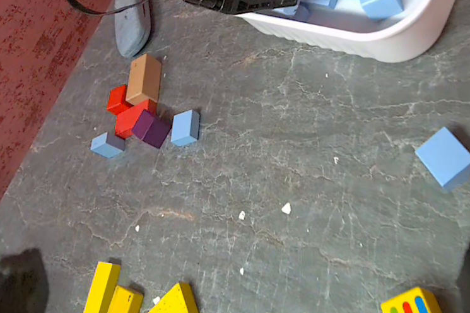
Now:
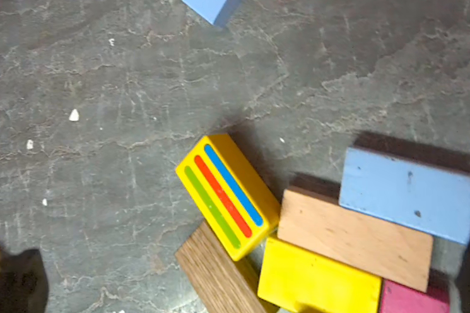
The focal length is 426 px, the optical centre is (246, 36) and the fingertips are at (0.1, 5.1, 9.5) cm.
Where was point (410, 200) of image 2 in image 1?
out of view
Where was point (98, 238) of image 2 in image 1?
out of view
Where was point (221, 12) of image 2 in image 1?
[452, 179]
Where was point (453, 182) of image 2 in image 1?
out of view
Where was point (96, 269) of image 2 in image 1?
out of view
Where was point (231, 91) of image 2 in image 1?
[444, 255]
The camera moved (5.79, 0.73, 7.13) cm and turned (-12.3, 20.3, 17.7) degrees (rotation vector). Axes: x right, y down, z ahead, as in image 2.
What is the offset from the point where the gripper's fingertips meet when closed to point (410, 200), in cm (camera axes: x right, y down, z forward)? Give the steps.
In image 1: out of view, so can't triangulate
Depth ≈ 20.3 cm
Right of the camera ≈ 7.8 cm
Down from the camera ≈ 7.3 cm
From the fingertips = (right, down, depth) - fingertips = (7.8, 7.3, 20.3) - (0.1, 5.1, 9.5) = (7.7, 2.2, 10.8) cm
Between the fingers? no
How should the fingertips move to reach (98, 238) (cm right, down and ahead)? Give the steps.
In image 1: out of view, so can't triangulate
Depth ≈ 29.1 cm
Right of the camera ≈ -10.2 cm
Down from the camera ≈ 12.9 cm
From the fingertips = (right, down, depth) - fingertips = (-10.2, 12.9, 29.1) - (0.1, 5.1, 9.5) = (-10.3, 7.8, 19.6) cm
Between the fingers? no
